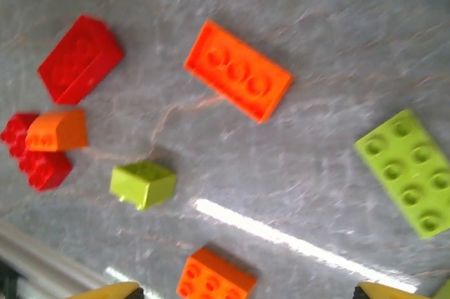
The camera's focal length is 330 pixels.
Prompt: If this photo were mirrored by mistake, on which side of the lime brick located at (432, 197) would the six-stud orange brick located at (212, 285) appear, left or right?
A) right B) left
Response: A

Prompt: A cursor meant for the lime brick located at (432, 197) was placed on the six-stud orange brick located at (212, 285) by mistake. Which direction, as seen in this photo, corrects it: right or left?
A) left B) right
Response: B

